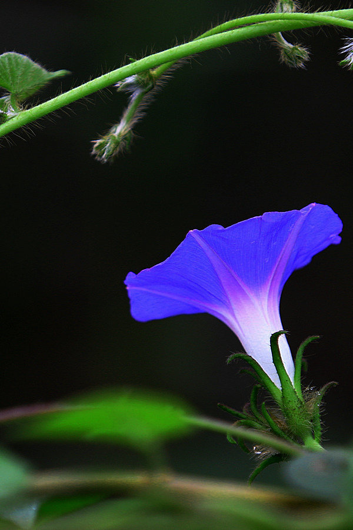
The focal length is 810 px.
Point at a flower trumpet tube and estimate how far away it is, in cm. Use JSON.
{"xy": [238, 275], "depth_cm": 18.1}
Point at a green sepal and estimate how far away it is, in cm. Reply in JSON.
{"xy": [289, 392], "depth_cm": 16.2}
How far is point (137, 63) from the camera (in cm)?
17.1
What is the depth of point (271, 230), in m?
0.174
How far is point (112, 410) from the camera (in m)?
0.110
